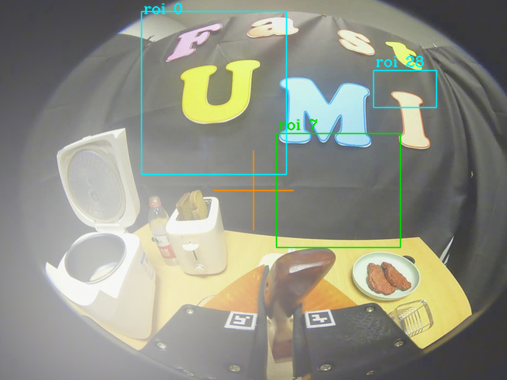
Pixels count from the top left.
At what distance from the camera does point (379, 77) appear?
42.9 cm, roughly.
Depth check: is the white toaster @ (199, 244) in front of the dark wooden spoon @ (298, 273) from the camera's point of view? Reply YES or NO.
NO.
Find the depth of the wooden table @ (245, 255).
Estimated at 47.1 cm.
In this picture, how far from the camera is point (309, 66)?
It's 48.8 cm away.
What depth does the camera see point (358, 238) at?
Roughly 60.1 cm from the viewpoint.
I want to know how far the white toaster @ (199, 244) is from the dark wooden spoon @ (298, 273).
About 31.8 cm, straight-line.
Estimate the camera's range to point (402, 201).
I'd estimate 51.4 cm.
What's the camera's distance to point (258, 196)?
Close to 65.5 cm.
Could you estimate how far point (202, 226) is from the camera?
Looks like 34.4 cm.
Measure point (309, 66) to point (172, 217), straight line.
~74.3 cm
